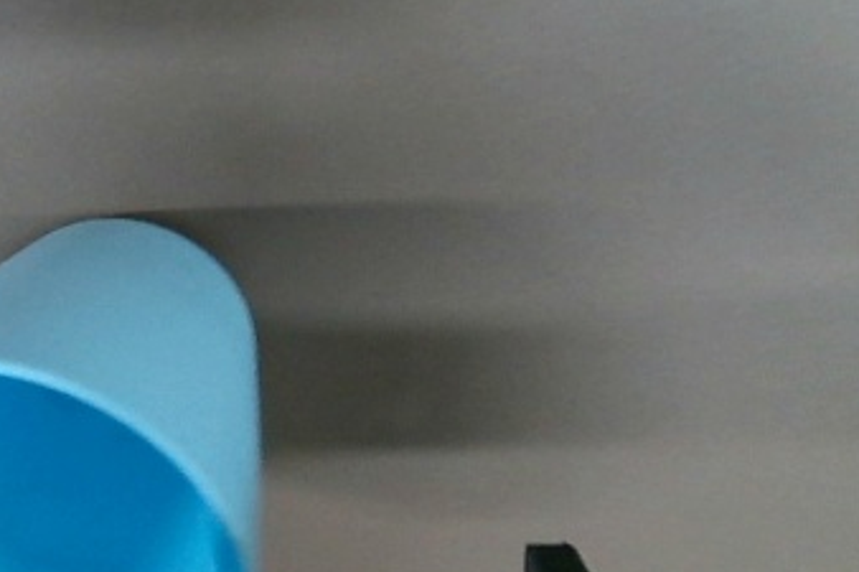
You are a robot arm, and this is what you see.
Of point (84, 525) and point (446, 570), point (84, 525) is higher.
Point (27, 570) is 2 inches above the tabletop.
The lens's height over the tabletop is 8 inches.
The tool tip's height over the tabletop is 2 inches.
